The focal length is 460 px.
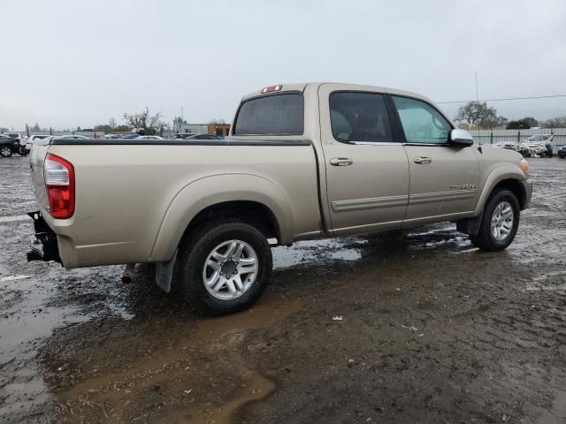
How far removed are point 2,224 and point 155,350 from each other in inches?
227

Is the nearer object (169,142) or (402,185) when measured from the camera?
(169,142)

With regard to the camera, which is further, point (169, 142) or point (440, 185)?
point (440, 185)

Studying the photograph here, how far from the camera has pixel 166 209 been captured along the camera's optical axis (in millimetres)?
3281

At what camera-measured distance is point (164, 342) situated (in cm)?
333

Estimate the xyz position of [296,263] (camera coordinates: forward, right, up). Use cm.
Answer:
(541, 16, -62)

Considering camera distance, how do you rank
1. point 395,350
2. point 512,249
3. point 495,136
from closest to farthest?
1. point 395,350
2. point 512,249
3. point 495,136

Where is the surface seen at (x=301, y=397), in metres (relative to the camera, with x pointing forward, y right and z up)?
(2.61, 0.10, -1.06)

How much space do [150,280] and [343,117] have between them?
8.43 feet

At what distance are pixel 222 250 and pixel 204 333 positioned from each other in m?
0.66

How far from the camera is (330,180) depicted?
4.05 metres

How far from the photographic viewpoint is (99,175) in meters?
3.02

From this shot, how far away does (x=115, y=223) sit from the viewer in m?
3.13

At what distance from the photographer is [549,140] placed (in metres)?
36.0

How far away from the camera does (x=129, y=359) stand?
3082 millimetres

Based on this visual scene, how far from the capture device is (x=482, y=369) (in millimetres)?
2895

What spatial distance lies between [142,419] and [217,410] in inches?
15.5

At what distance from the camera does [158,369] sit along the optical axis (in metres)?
2.94

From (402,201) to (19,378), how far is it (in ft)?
11.8

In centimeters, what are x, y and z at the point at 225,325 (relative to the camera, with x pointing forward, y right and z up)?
(359, -45, -90)

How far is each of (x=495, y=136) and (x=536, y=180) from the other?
33303 mm

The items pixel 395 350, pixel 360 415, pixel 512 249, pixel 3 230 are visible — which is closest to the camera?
pixel 360 415
